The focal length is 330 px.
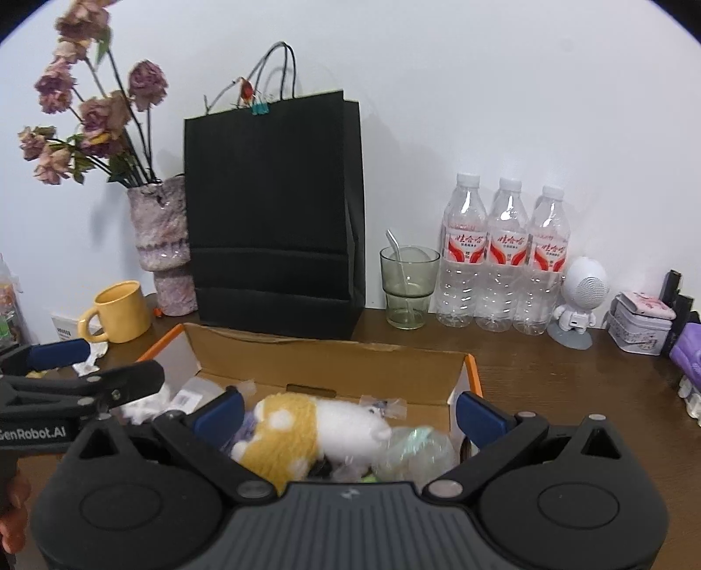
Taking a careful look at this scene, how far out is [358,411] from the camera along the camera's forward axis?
269 mm

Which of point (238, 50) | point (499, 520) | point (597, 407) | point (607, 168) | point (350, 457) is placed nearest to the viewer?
point (499, 520)

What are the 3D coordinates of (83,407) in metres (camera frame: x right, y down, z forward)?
(-0.112, 0.038, 0.098)

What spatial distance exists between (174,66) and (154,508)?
2.248 feet

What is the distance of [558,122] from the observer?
0.341m

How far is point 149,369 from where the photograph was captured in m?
0.150

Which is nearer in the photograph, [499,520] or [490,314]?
[499,520]

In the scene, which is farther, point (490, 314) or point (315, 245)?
point (490, 314)

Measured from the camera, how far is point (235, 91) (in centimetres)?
40.1

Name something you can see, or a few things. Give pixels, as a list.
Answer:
- small clear packet (384, 405)

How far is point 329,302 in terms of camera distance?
0.434 meters

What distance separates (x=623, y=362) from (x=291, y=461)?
496 mm

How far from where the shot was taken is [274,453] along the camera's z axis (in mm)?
225

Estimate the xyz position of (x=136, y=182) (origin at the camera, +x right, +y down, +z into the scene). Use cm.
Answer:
(-34.4, -21.3, 40.8)

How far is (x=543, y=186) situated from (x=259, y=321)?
18.25 inches

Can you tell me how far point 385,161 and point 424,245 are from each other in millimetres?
143

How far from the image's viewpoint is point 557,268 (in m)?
0.395

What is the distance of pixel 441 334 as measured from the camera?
1.545 ft
